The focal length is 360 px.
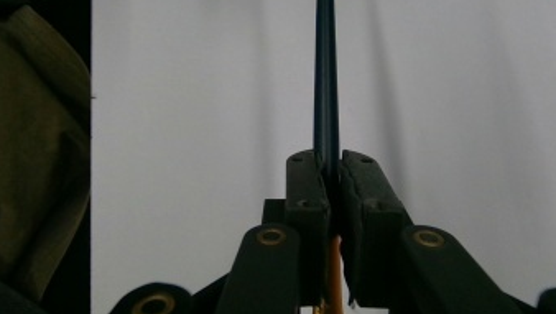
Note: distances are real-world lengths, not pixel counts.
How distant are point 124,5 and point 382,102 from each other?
7.14 inches

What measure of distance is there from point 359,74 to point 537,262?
133 millimetres

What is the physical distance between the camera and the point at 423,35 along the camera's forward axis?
0.21 metres

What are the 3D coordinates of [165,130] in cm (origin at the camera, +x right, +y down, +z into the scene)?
(-6.6, -1.6, 21.4)

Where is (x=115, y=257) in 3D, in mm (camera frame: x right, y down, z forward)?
(-88, 55, 198)

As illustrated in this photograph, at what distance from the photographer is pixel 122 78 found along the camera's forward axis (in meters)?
0.23

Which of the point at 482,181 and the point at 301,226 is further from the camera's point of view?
the point at 482,181

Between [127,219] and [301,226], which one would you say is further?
[127,219]

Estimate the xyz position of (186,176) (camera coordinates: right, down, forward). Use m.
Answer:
(-0.051, 0.011, 0.205)

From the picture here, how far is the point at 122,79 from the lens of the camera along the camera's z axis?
0.23 metres

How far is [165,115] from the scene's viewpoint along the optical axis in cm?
21.6

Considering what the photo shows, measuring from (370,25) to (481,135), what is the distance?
0.09 m

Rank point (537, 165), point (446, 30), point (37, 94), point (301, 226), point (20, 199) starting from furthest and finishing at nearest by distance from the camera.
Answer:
point (37, 94)
point (20, 199)
point (446, 30)
point (537, 165)
point (301, 226)

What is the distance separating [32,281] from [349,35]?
0.989 ft

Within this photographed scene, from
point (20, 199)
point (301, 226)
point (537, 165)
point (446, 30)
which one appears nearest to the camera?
point (301, 226)

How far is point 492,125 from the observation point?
0.19 meters

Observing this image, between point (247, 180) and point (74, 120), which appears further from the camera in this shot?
point (74, 120)

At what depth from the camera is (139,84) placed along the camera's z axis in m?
0.22

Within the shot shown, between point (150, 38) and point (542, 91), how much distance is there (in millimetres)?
235

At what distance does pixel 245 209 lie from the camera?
0.20 m

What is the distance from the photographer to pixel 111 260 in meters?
0.20

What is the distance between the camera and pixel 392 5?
0.22m

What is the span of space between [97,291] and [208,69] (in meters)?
0.14
